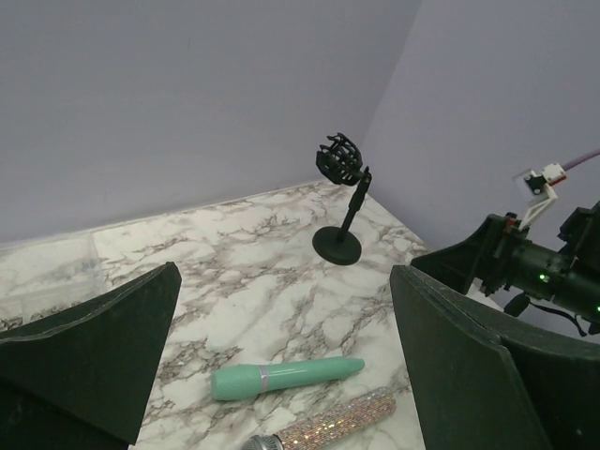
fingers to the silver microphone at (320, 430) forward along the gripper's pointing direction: 0.02m
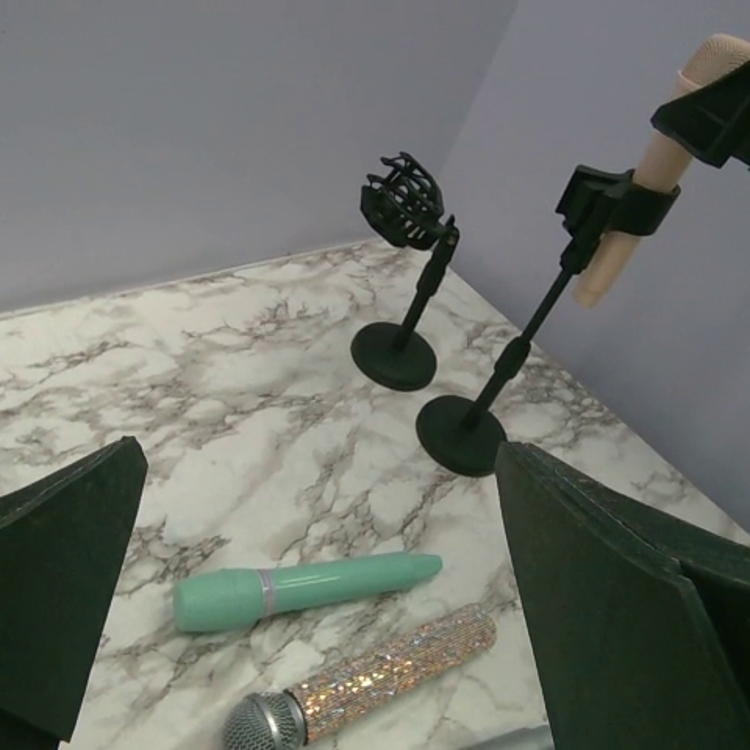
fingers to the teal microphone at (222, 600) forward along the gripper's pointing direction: 0.08m
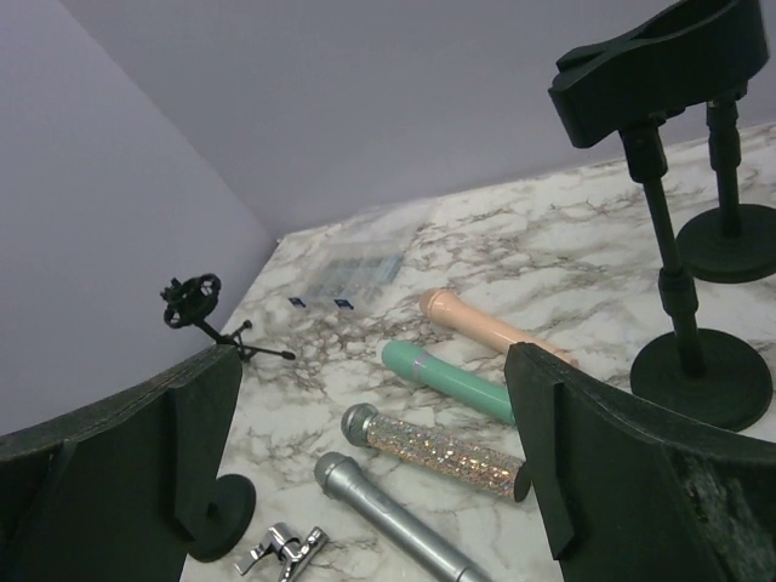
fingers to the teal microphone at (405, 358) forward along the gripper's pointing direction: 0.24m
